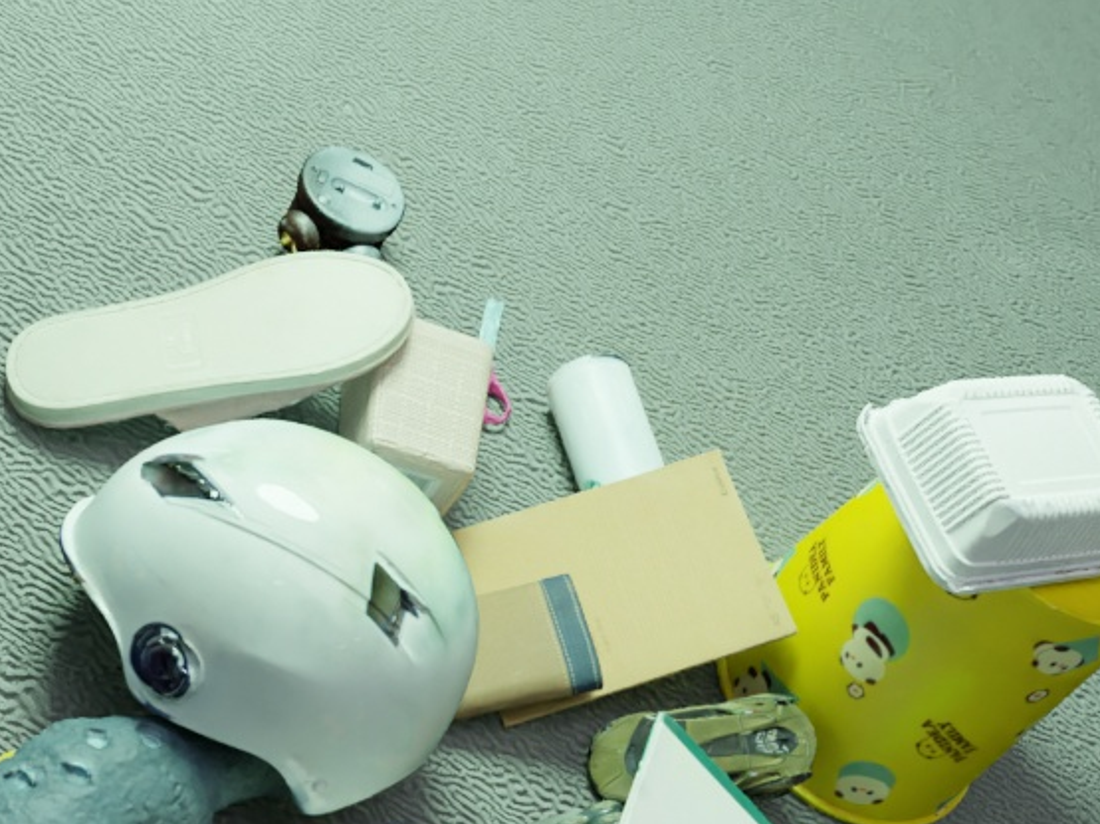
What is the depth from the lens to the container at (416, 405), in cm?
125.5
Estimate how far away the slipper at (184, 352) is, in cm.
120.7
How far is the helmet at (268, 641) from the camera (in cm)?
107.1
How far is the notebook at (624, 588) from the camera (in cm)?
124.8
